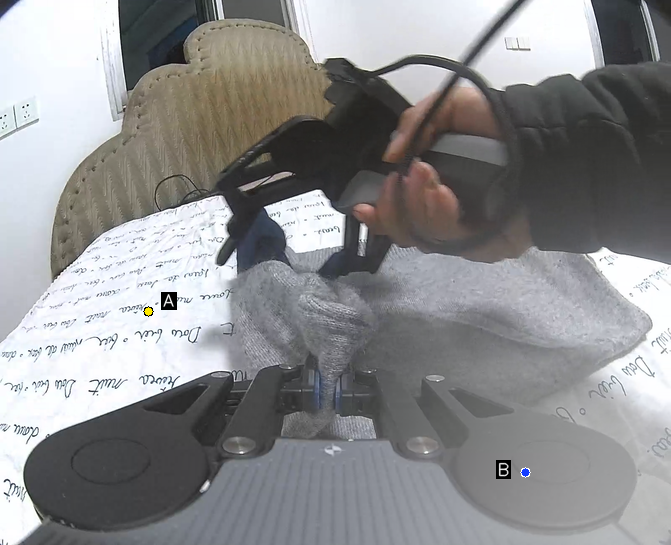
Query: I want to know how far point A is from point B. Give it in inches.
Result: around 15.0 in
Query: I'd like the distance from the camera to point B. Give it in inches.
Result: around 1.8 in
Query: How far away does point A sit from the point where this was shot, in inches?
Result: around 12.8 in
